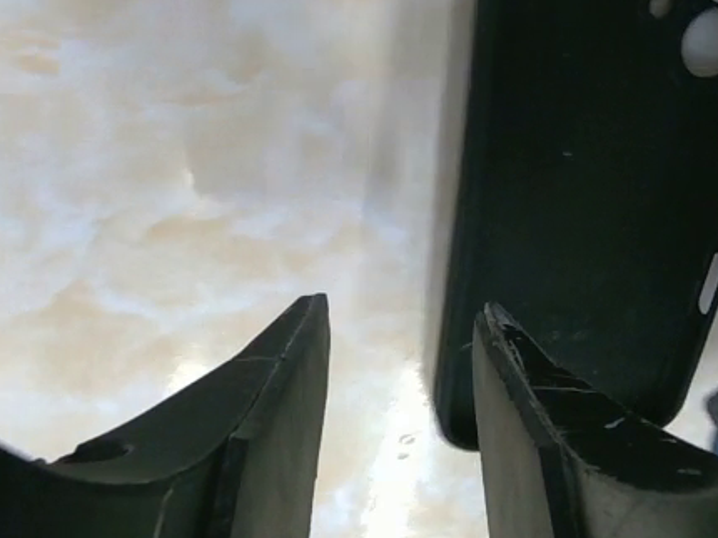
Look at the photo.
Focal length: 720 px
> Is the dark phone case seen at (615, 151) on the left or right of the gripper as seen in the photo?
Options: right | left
right
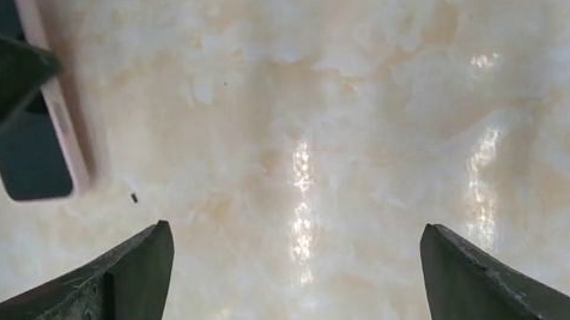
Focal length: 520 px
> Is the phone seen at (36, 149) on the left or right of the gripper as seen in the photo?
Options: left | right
left
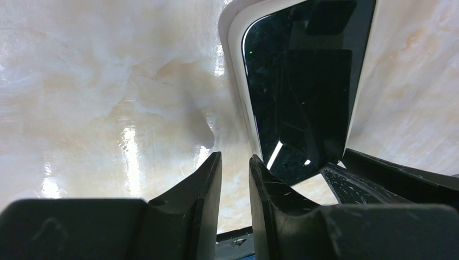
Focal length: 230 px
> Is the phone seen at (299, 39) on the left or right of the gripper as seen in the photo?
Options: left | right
right
